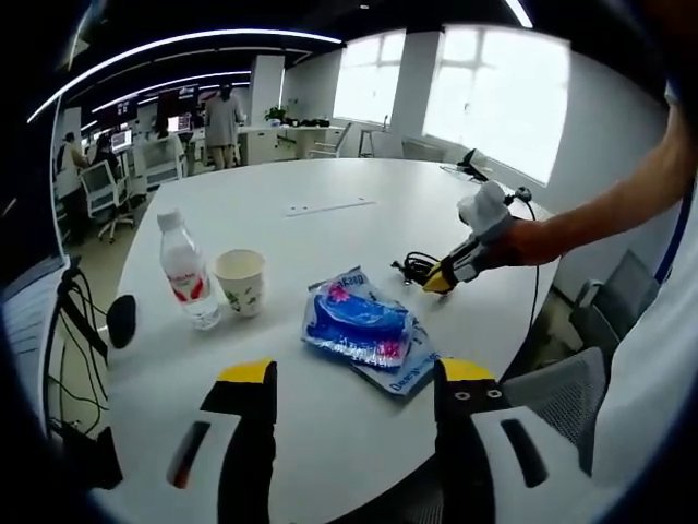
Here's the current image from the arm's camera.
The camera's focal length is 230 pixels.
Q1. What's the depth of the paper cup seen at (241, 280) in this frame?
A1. 256 mm

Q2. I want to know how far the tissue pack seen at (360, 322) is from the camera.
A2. 290 mm

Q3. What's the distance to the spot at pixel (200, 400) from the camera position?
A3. 190 mm

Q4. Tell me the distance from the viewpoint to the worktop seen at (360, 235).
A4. 537 mm

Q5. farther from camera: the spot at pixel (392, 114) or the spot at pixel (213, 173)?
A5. the spot at pixel (392, 114)

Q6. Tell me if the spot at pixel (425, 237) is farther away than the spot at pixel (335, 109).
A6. no

